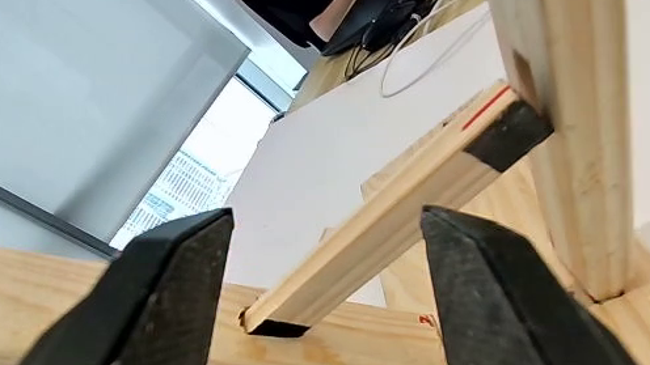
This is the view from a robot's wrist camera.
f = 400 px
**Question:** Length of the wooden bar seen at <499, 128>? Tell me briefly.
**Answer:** Best guess, 11.9 cm.

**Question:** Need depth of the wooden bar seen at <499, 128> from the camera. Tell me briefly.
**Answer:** Somewhere near 11.0 cm.

